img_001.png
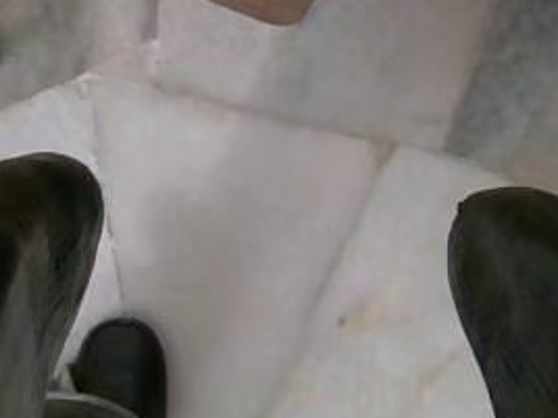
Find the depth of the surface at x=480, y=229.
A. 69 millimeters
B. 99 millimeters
B.
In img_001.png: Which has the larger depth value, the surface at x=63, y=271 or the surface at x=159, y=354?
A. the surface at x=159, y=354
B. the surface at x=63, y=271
A.
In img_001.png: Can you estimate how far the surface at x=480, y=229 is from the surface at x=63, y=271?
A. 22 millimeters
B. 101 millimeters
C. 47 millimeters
C.
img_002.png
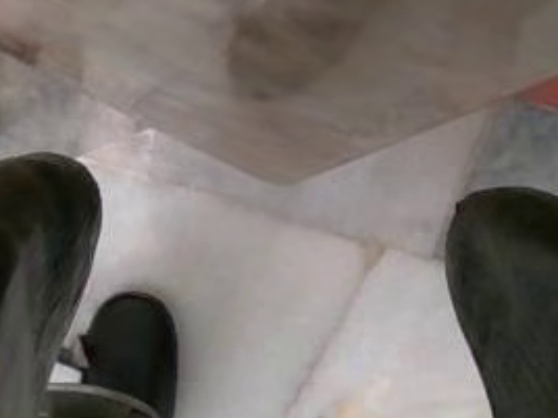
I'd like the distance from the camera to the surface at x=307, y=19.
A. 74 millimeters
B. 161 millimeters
B.
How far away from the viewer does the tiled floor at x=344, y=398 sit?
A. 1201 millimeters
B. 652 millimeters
B.
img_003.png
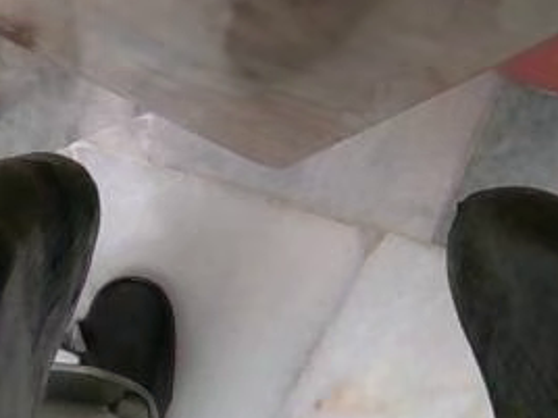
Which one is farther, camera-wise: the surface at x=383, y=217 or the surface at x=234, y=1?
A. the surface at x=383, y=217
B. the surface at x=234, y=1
A.
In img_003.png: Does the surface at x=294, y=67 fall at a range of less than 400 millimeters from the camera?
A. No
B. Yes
B.
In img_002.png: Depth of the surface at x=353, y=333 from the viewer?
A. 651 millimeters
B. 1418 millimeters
A.
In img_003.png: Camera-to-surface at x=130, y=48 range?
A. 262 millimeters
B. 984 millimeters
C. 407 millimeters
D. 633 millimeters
A.
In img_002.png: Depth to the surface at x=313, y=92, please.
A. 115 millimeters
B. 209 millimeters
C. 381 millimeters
B.
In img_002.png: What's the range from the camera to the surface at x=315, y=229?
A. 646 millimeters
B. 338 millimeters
A.
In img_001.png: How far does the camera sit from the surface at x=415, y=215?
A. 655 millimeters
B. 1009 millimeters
A.
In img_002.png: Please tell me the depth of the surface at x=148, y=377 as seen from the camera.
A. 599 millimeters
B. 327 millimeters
A.
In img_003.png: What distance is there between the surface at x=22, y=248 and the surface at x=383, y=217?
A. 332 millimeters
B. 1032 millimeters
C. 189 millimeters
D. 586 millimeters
D.
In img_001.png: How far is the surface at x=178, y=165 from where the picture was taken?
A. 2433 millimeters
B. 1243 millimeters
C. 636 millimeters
C.
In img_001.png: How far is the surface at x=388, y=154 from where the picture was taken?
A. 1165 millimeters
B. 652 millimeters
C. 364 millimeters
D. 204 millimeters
B.
